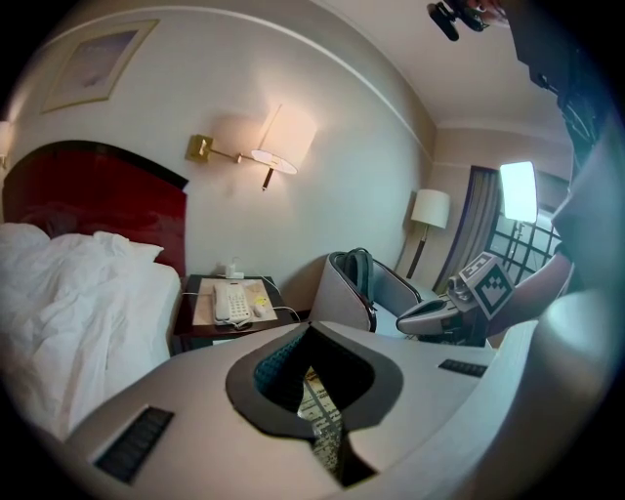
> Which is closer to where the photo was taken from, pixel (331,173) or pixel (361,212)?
Pixel (331,173)
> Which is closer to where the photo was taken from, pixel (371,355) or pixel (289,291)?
Pixel (371,355)
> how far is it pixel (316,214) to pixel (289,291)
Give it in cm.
63.7 cm
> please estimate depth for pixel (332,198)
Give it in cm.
104.4 cm
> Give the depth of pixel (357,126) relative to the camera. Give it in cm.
92.3 cm
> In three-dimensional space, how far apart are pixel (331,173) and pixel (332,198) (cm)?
18.1 cm
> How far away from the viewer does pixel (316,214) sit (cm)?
102.5 cm
